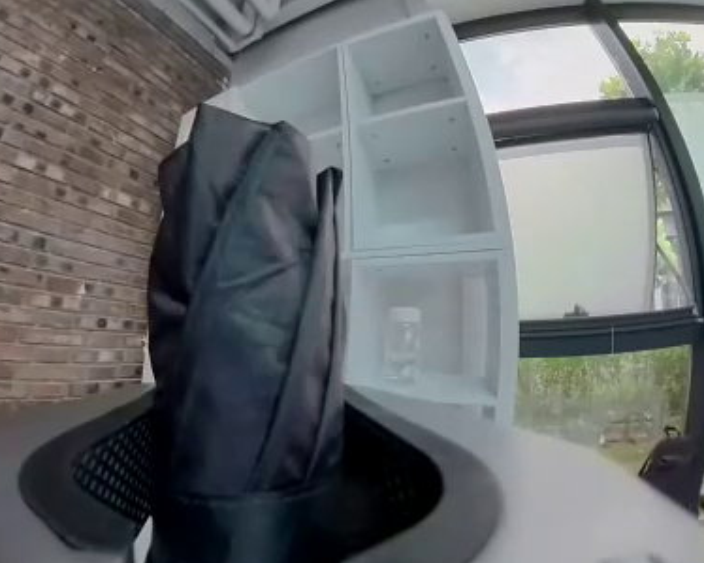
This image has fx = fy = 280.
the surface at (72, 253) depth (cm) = 59.4
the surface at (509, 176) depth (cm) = 109.9
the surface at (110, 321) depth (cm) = 73.2
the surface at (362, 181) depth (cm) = 63.0
